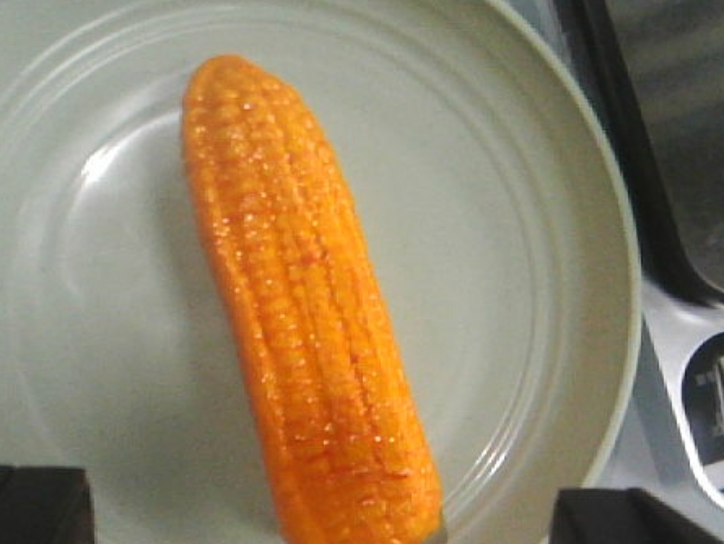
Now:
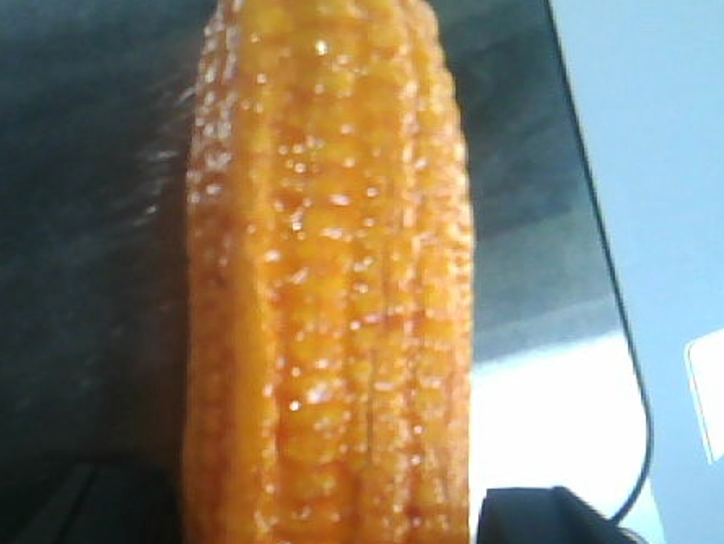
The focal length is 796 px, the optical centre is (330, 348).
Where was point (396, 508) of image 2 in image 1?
moved
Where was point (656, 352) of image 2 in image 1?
out of view
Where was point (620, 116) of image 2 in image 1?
out of view
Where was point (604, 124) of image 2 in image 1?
out of view
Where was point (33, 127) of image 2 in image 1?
out of view
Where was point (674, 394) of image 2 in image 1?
out of view
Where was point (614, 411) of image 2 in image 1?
out of view
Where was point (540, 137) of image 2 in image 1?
out of view
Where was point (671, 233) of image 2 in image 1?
out of view
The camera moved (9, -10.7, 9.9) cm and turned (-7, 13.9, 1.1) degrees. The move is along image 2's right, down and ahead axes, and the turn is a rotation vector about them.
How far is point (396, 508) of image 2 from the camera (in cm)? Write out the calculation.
Match in image 1: it moved, so can't triangulate
Depth ≈ 9.9 cm
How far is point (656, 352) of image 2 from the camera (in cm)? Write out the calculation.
Match in image 1: out of view, so can't triangulate
Depth ≈ 21.8 cm
